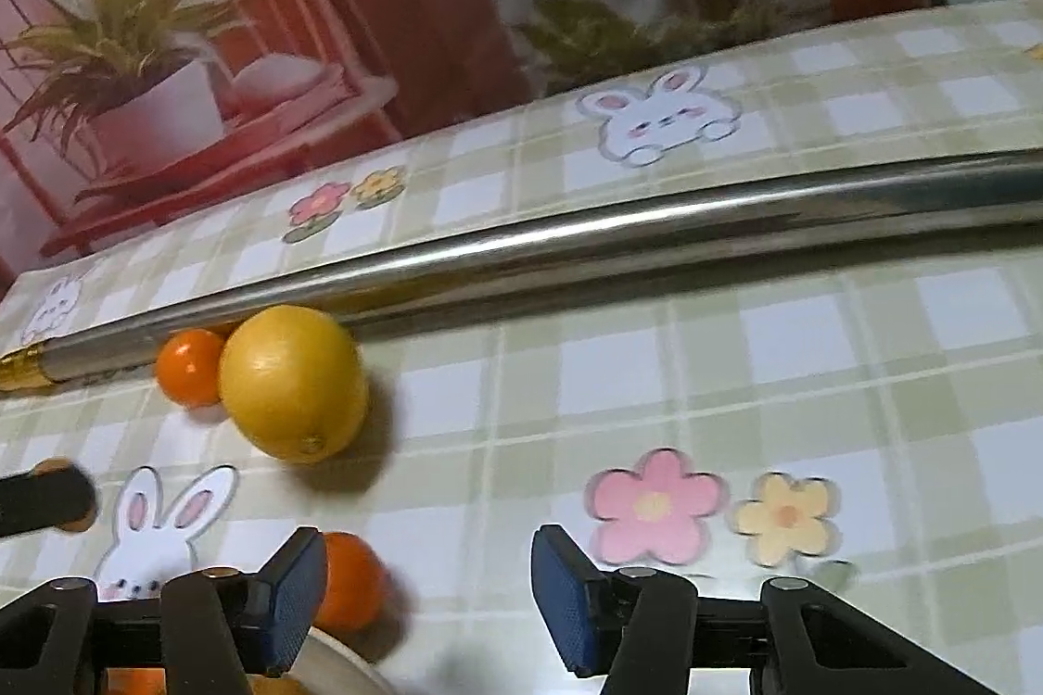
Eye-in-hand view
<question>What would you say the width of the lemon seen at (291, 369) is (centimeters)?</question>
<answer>5.4 centimeters</answer>
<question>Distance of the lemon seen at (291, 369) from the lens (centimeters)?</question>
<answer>24.8 centimeters</answer>
